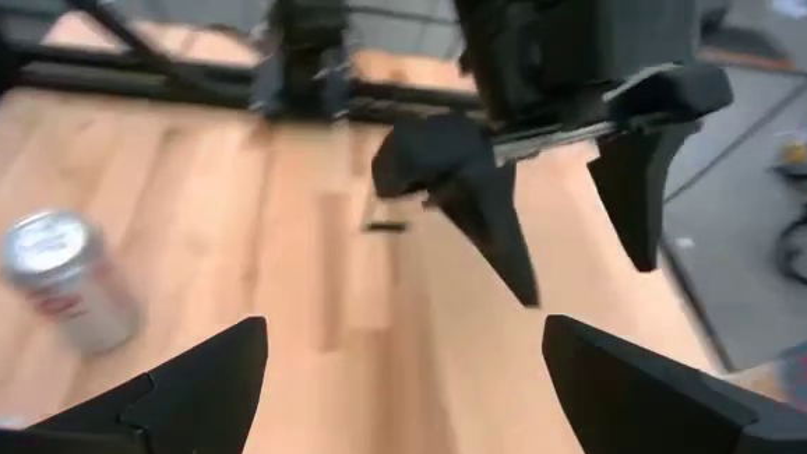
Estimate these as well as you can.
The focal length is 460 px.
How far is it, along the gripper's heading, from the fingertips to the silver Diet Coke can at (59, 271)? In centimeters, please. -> Roughly 18.2 cm.
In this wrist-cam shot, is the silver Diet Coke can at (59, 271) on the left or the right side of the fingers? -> Left.
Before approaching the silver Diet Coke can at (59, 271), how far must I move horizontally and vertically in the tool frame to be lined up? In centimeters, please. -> 21.7 cm to the left; 6.1 cm down.
